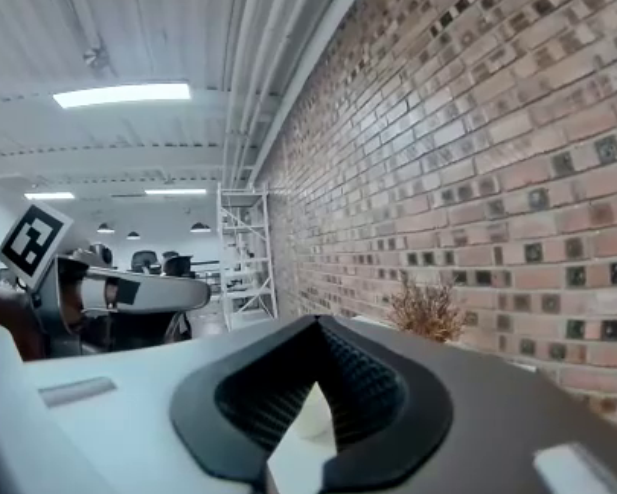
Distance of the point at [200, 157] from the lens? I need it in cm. 352.9 cm
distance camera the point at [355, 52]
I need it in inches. 34.6 in
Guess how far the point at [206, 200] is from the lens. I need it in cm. 422.9 cm
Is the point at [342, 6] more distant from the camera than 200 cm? No
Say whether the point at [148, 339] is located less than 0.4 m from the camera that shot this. Yes
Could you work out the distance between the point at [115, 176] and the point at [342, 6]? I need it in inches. 186.4 in
